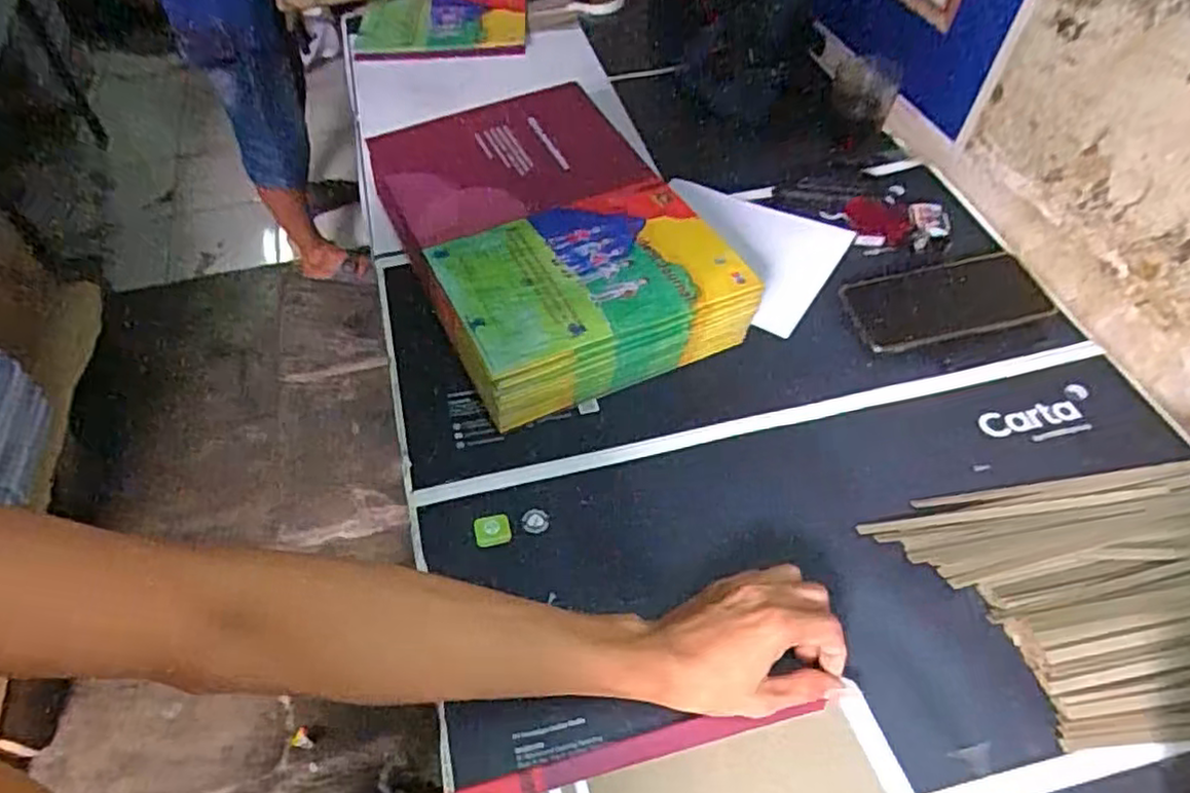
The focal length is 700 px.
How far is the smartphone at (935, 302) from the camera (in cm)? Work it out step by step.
Edge pixels: (850, 323), (1035, 283)
Real size parallel to the image plane ≈ 17.0 cm
Size in the image = √((1035 − 850)² + (323 − 283)²) = 189 px
Distance = focal length × real size / size in the image = 700 × 17.0 / 189 = 63.0 cm
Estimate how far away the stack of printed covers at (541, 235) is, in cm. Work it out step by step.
Edge pixels: (499, 98), (644, 382)
Real size parallel to the image plane ≈ 30.6 cm
Size in the image = √((644 − 499)² + (382 − 98)²) = 319 px
Distance = focal length × real size / size in the image = 700 × 30.6 / 319 = 67.1 cm
